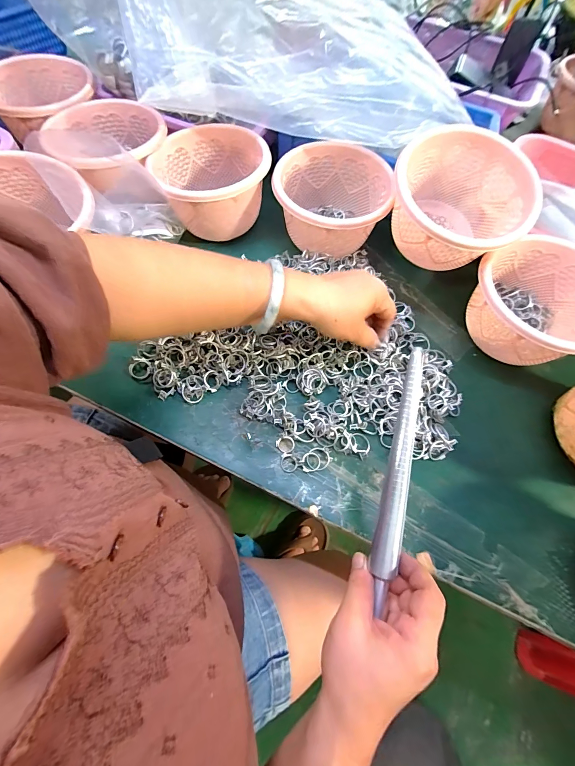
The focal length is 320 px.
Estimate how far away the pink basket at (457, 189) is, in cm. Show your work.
Endpoints: (394, 198), (542, 198)
Real size ≈ 16.7 cm
Apparent size = 542 − 394 = 148 px
Depth = focal length × real size / apparent size = 320 × 16.7 / 148 = 36.1 cm
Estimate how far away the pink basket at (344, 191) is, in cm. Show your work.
Endpoints: (271, 189), (394, 189)
Real size ≈ 16.0 cm
Apparent size = 394 − 271 = 123 px
Depth = focal length × real size / apparent size = 320 × 16.0 / 123 = 41.6 cm
